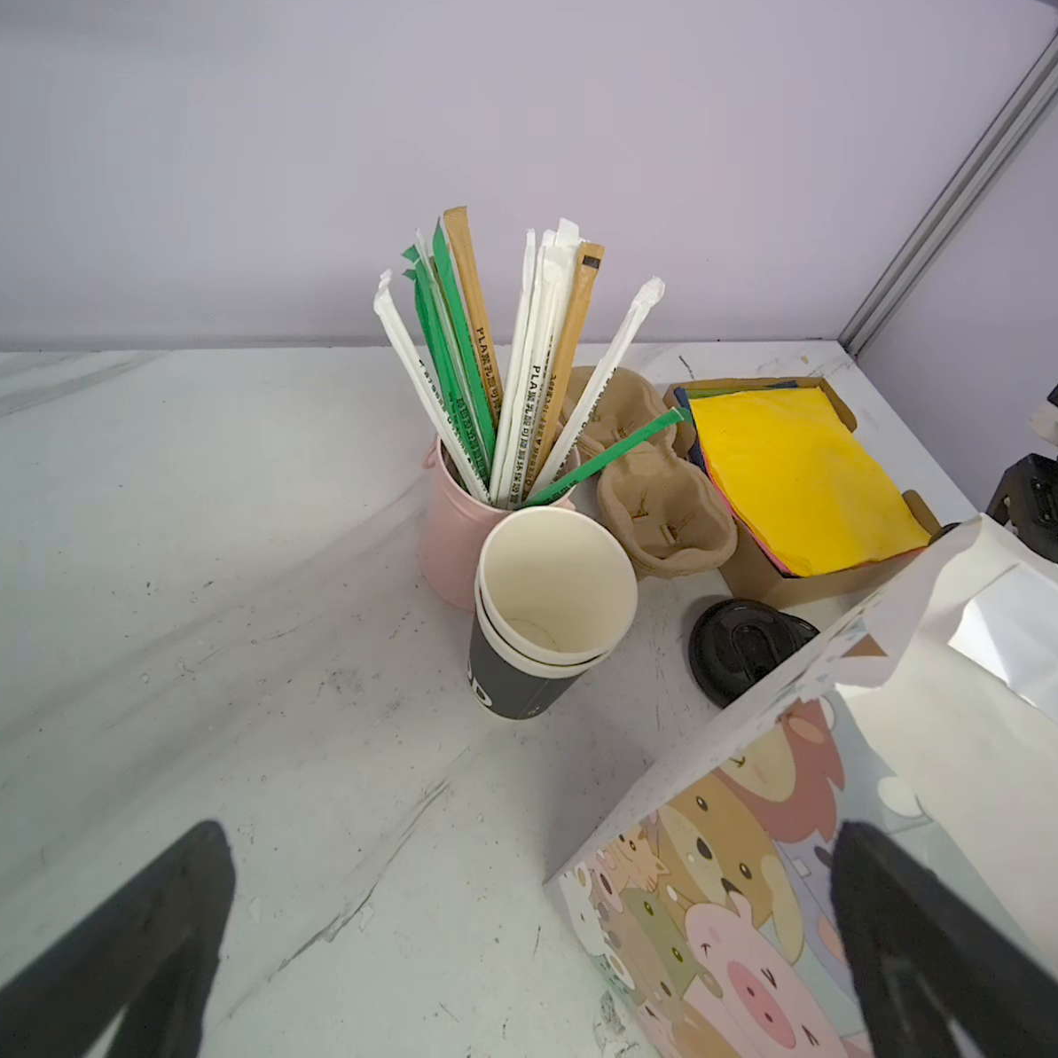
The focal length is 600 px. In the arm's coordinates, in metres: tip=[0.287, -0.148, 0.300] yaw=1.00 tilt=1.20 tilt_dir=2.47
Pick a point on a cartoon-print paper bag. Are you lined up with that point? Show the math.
Cartoon-print paper bag: pixel (689, 897)
Spot straight below the gripper: (403, 1010)
Error right in the picture ~ 0.086 m
Error up in the picture ~ 0.021 m
Picture right, in the arm's axes = (cos(yaw), sin(yaw)) = (cos(1.00), sin(1.00)) = (0.540, 0.841)
Picture up, in the arm's axes = (-sin(yaw), cos(yaw)) = (-0.841, 0.540)
Move = error right * picture right + error up * picture up = 0.086 * (0.540, 0.841) + 0.021 * (-0.841, 0.540) = (0.029, 0.084) m
Target = tip + move = (0.287, -0.148) + (0.029, 0.084) = (0.316, -0.064) m
Distance to move = sqrt(0.029**2 + 0.084**2) = 0.089 m
Lined up (within 0.02 m)? 0.089 >= 0.02, so no
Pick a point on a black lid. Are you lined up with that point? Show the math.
Black lid: pixel (748, 638)
Spot straight below the gripper: (403, 1010)
Error right in the picture ~ 0.224 m
Error up in the picture ~ 0.210 m
Picture right, in the arm's axes = (cos(yaw), sin(yaw)) = (cos(1.00), sin(1.00)) = (0.540, 0.841)
Picture up, in the arm's axes = (-sin(yaw), cos(yaw)) = (-0.841, 0.540)
Move = error right * picture right + error up * picture up = 0.224 * (0.540, 0.841) + 0.210 * (-0.841, 0.540) = (-0.056, 0.302) m
Target = tip + move = (0.287, -0.148) + (-0.056, 0.302) = (0.231, 0.154) m
Distance to move = sqrt((-0.056)**2 + 0.302**2) = 0.307 m
Lined up (within 0.02 m)? 0.307 >= 0.02, so no
